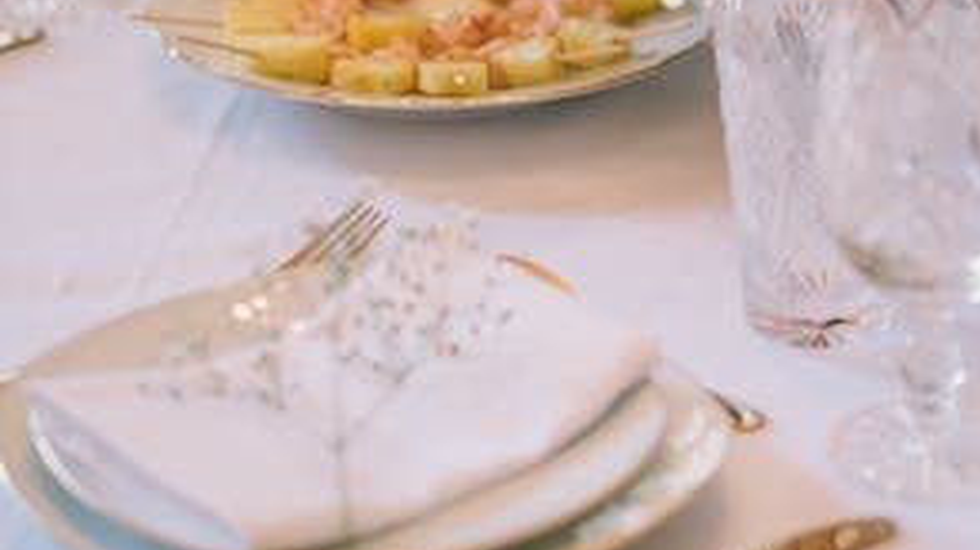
Report the depth value at the drinking glass @ <931, 178>. Reply in plain English.
=> Depth: 147 centimetres.
